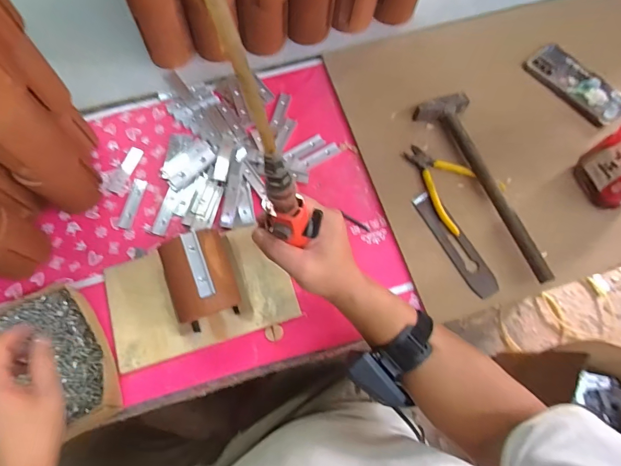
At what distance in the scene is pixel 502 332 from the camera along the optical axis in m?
1.17

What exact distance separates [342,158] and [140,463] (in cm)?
58.1

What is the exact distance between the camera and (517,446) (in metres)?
0.35

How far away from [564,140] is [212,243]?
1.746 feet

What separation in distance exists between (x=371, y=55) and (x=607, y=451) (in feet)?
1.95

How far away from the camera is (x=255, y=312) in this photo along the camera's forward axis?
0.52 metres

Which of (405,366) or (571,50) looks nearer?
(405,366)

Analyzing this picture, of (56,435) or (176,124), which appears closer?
(56,435)

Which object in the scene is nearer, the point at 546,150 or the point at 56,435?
the point at 56,435

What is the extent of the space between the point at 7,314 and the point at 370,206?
508 millimetres

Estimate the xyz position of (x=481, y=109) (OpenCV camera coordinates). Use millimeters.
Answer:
(260, -188, 610)

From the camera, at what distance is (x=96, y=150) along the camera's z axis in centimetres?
58.1

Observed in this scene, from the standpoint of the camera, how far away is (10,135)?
393 mm

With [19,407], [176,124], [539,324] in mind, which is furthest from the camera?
[539,324]

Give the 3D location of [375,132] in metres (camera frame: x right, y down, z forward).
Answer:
(0.100, -0.159, 0.617)

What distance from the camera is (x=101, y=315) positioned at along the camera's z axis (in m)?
0.49

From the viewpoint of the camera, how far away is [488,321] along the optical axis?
1156mm

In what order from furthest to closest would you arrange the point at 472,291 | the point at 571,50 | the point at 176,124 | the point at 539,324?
the point at 539,324
the point at 571,50
the point at 176,124
the point at 472,291

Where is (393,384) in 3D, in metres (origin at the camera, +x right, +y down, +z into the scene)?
(0.087, 0.161, 0.421)

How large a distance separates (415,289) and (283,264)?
0.24 meters

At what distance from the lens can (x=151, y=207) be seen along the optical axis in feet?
1.84

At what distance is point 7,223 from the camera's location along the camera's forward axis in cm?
44.7

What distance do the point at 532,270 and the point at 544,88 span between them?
0.994 feet
